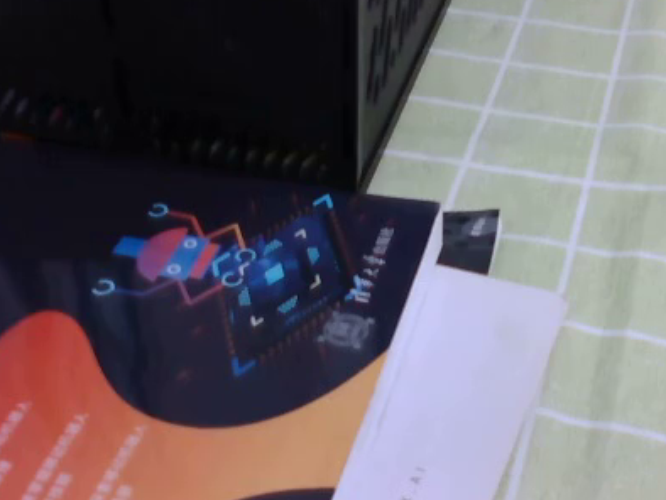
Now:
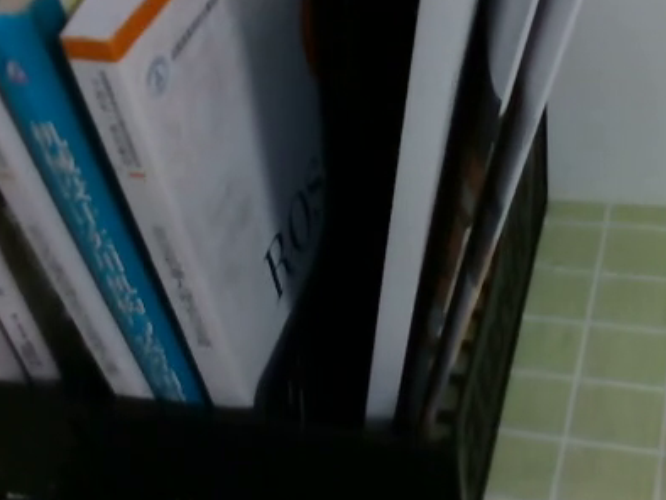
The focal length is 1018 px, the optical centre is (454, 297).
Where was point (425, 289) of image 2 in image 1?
out of view
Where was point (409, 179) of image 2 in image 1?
out of view
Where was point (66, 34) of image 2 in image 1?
out of view
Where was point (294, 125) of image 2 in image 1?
out of view
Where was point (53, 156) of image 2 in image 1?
out of view
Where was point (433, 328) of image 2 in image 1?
out of view
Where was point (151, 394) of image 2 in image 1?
out of view
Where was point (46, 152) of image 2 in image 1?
out of view
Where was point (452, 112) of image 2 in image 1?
out of view
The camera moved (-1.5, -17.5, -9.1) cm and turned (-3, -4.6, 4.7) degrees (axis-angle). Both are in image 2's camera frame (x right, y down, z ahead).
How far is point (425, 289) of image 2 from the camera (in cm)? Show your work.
In image 1: out of view, so can't triangulate
Depth: about 40.1 cm
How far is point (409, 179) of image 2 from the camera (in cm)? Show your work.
In image 1: out of view, so can't triangulate
Depth: about 34.8 cm
